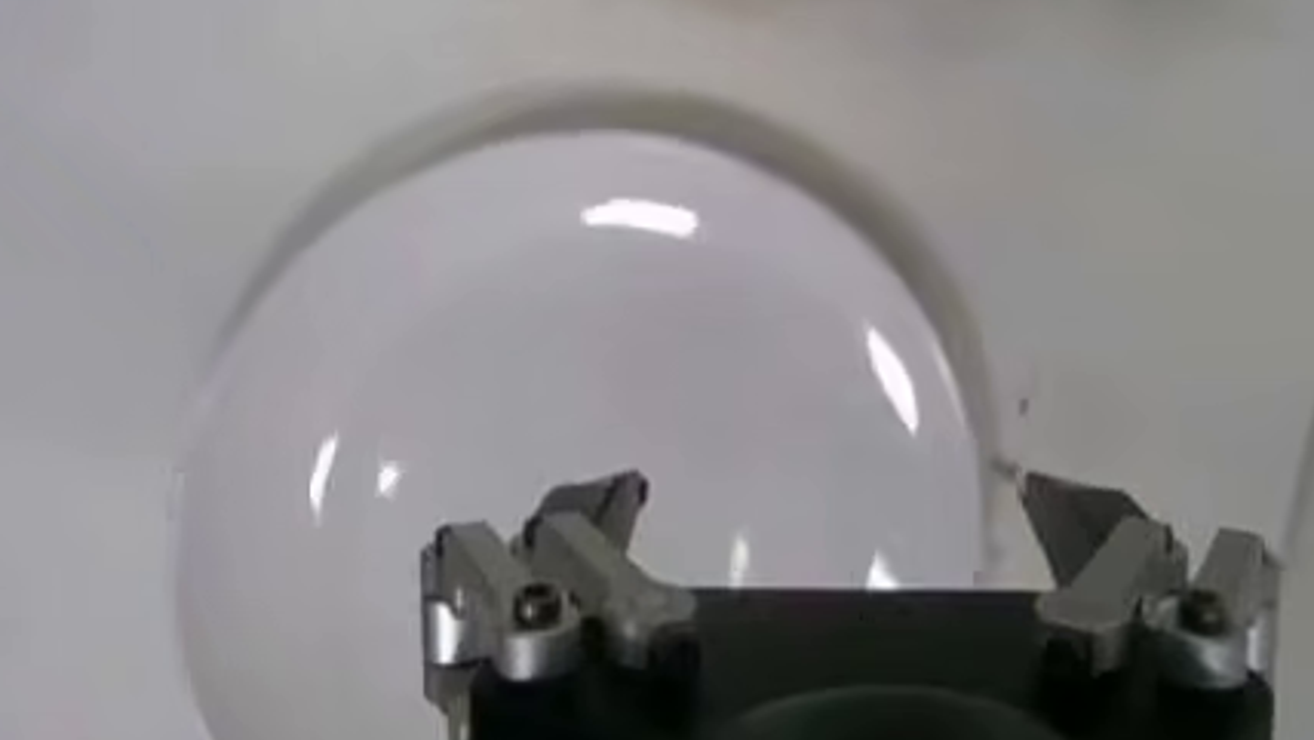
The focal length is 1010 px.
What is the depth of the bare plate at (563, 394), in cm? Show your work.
Actual size ≈ 29.9 cm
Edge pixels: (178, 588), (906, 293)
Size in pixels = sqrt((906 - 178)^2 + (588 - 293)^2) = 785 px
Depth = focal length * actual size / size in pixels = 1010 * 29.9 / 785 = 38.5 cm
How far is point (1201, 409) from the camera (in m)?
0.472
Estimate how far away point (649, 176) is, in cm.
40.6
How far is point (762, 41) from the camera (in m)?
0.434
